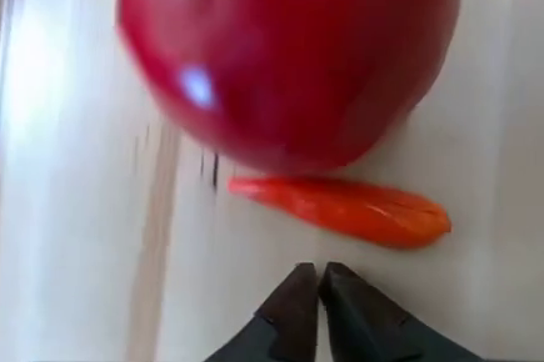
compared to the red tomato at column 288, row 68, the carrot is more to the right in this shot.
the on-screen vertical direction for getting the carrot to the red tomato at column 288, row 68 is up
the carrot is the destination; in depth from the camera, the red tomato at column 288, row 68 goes farther
